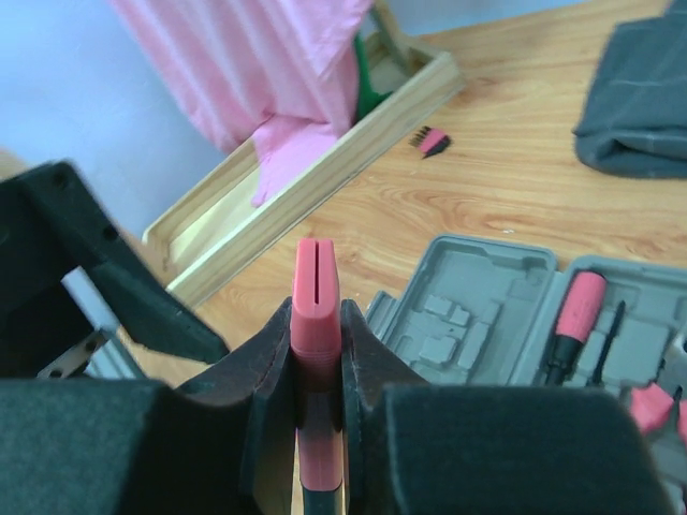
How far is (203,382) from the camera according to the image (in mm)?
76

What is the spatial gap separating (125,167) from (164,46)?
23.3 cm

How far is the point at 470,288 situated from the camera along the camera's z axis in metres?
0.382

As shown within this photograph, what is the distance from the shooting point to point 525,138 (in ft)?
1.488

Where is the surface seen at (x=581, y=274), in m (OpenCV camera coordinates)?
(0.182, 0.015, 0.314)

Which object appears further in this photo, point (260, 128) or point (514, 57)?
point (260, 128)

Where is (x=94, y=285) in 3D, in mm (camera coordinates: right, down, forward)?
(-121, 15, 205)

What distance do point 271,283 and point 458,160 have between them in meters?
0.287

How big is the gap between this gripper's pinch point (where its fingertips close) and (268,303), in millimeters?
407

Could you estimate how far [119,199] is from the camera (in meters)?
0.755

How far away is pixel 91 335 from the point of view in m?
0.221

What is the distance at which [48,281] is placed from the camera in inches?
7.66

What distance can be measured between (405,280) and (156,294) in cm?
29.2

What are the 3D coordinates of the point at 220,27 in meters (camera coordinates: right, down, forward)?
(-0.158, -0.300, 0.547)

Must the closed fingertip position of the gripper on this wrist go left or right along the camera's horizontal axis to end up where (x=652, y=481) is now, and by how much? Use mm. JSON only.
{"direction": "right", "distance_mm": 29}

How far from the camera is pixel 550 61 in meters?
0.499

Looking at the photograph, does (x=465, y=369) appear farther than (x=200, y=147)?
No

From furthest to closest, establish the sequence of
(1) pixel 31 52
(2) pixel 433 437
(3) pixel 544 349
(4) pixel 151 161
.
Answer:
(4) pixel 151 161
(1) pixel 31 52
(3) pixel 544 349
(2) pixel 433 437

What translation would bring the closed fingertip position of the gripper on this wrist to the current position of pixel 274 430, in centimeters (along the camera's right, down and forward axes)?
(-0.5, 1.2, -7.5)

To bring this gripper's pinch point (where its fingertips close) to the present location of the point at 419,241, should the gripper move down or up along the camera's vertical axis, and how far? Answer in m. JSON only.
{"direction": "up", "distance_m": 0.034}

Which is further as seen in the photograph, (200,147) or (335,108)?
(200,147)

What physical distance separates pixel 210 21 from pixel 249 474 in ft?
2.001

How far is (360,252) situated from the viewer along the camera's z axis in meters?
0.500

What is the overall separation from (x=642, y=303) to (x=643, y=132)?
146 mm

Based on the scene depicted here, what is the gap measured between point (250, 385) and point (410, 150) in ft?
1.697

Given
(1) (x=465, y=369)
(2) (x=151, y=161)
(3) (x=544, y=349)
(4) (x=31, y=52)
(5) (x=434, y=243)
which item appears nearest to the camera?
(3) (x=544, y=349)

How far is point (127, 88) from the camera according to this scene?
0.710 meters
